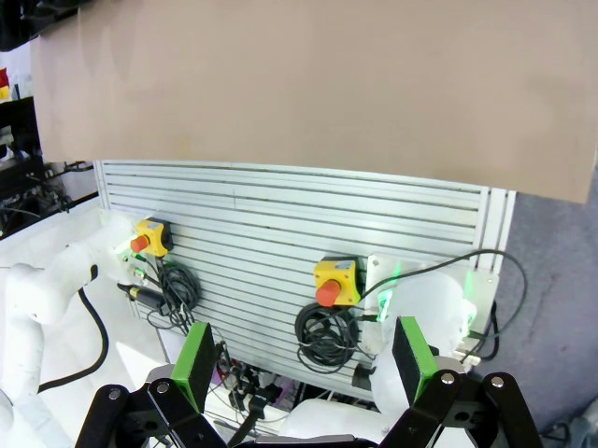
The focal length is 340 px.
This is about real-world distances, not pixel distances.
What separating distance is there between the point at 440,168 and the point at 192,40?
0.398m

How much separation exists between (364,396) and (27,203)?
3.726 meters

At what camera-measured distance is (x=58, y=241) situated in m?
0.906

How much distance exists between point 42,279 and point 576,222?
1728 mm

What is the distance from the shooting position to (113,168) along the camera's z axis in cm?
84.7

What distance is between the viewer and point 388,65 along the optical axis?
1.157 ft

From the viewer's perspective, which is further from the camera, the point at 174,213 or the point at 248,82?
the point at 174,213

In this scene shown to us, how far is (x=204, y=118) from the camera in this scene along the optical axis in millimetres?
487

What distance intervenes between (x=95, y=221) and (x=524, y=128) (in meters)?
1.193

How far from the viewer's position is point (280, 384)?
893 millimetres

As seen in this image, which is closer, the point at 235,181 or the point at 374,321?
the point at 374,321

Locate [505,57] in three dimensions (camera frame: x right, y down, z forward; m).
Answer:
(0.229, -0.193, 0.291)

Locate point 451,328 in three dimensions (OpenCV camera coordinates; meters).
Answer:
(0.241, 0.153, 0.481)

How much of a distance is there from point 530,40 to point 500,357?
61.39 inches

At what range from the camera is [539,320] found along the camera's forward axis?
121.6 centimetres

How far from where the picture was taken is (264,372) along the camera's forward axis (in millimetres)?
905

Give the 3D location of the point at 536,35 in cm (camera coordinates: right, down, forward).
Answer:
(26.4, -21.8, 26.1)

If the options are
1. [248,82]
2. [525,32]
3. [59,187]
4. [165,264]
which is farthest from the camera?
[59,187]

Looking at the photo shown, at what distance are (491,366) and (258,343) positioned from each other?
49.58 inches

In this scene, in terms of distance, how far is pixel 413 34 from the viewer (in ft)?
1.065

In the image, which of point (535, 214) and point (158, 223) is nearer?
point (158, 223)

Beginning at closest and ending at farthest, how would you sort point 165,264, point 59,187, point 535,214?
point 165,264 → point 535,214 → point 59,187

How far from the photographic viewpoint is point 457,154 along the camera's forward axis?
361 millimetres
